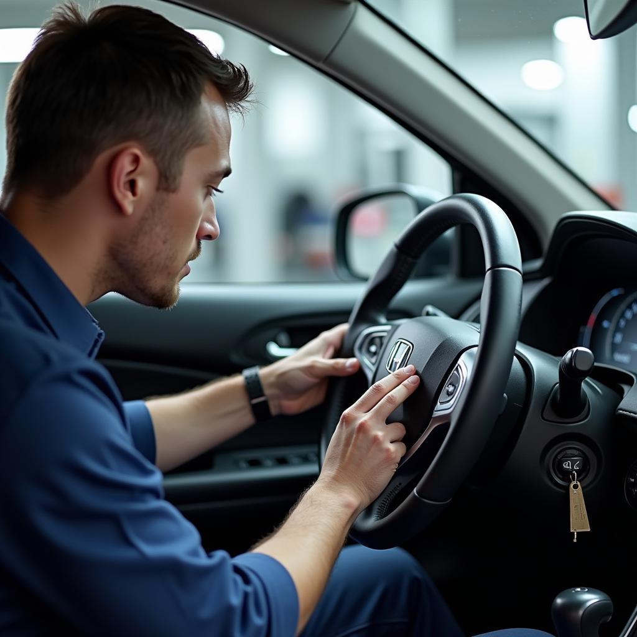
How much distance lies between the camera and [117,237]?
0.94 m

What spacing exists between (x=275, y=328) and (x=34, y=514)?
4.13 ft

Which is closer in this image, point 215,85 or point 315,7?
point 215,85

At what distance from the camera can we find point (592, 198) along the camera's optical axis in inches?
64.1

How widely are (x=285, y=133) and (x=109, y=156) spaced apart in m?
4.81

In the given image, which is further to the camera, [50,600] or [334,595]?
[334,595]

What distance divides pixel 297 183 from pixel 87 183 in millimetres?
4921

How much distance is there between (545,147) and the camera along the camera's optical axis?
1.63m

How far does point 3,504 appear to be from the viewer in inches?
28.3

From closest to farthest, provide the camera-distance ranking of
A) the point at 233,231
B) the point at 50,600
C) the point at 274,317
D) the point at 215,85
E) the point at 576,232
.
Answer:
the point at 50,600 → the point at 215,85 → the point at 576,232 → the point at 274,317 → the point at 233,231

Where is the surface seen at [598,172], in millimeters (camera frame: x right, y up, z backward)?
(1873, 979, -5551)

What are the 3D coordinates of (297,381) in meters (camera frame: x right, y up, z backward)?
(-0.04, -0.11, -1.51)

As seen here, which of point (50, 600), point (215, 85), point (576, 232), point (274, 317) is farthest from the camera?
point (274, 317)

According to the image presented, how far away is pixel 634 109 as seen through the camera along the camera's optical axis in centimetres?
157

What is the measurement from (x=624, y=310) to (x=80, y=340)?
97cm

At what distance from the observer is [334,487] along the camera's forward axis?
1016mm

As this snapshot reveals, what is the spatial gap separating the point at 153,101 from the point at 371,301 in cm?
66

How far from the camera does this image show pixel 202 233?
1.15 metres

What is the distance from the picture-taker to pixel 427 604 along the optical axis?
1242 mm

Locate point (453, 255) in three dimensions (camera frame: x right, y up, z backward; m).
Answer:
(0.32, 0.15, -1.98)

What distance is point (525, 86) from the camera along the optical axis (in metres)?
5.32

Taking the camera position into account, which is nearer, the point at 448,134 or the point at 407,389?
the point at 407,389

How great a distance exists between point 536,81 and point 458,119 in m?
1.50
